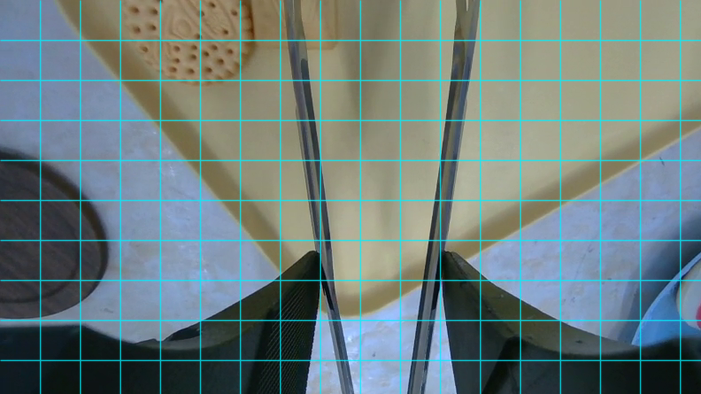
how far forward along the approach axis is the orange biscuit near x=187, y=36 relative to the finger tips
7.3 centimetres
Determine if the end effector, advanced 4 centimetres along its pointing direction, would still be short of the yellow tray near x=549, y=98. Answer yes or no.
Yes
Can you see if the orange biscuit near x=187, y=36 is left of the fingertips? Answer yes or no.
Yes
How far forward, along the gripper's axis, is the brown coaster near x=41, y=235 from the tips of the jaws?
2.8 centimetres
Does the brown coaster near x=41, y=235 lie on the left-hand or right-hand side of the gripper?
Left
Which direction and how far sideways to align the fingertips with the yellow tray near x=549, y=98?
Right: 8.8 centimetres
